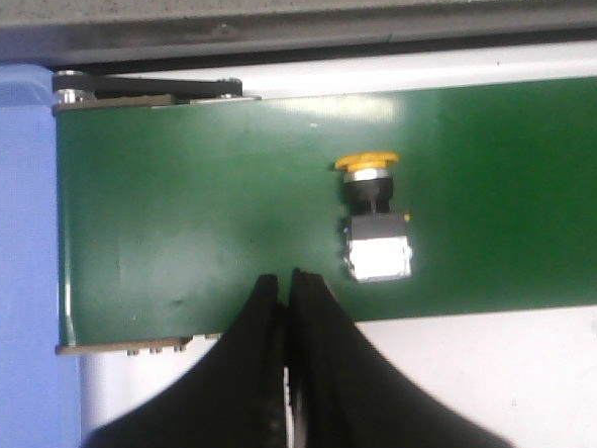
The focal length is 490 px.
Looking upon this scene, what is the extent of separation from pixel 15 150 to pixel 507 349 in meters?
0.401

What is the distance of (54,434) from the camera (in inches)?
14.18

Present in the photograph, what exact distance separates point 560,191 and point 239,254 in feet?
0.672

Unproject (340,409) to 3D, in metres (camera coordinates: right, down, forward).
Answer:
(0.005, 0.024, 0.065)

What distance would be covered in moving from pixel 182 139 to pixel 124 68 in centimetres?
9.1

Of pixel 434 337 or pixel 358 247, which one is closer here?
pixel 358 247

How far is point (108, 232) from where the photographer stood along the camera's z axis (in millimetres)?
309

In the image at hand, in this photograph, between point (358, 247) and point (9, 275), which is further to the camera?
point (9, 275)

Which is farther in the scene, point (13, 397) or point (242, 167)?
point (13, 397)

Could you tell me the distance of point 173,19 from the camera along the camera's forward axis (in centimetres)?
29.7

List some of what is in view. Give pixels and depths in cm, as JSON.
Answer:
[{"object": "belt", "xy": [192, 201], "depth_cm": 31.2}, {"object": "button", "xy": [373, 221], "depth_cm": 29.5}, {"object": "blue bin", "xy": [9, 232], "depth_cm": 37.3}]

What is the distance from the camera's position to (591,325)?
0.380m

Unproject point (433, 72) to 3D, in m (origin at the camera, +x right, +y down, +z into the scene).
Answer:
(0.103, -0.115, 0.374)

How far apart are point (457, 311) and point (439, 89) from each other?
0.462ft

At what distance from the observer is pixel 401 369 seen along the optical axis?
37.7cm

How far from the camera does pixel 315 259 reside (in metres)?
0.312

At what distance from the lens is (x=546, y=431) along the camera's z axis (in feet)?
1.223

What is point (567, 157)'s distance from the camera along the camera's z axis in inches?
12.45
